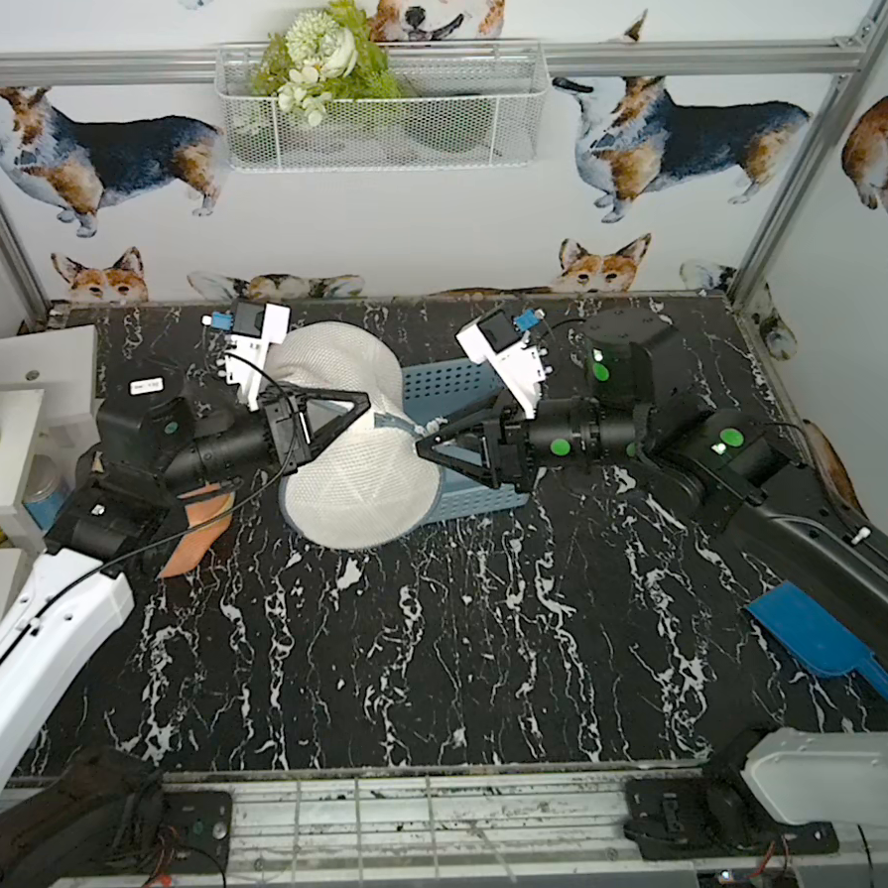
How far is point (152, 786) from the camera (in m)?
0.674
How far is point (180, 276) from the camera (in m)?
1.240
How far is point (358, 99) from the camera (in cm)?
84.9
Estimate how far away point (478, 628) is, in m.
0.888
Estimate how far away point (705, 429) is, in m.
0.542
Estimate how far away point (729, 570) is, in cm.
93.2
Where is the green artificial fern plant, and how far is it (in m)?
(327, 56), 0.789 m
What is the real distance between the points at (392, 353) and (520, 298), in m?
0.565
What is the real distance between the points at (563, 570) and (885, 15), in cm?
78.2
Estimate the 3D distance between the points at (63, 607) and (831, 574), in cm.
49.7
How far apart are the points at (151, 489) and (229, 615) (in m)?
0.402
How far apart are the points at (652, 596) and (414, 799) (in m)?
0.370
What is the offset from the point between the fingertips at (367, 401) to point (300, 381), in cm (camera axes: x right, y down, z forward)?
-5.9, -1.8, -1.5
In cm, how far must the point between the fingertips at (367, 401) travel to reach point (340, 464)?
6.5
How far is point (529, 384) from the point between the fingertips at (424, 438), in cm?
11.1
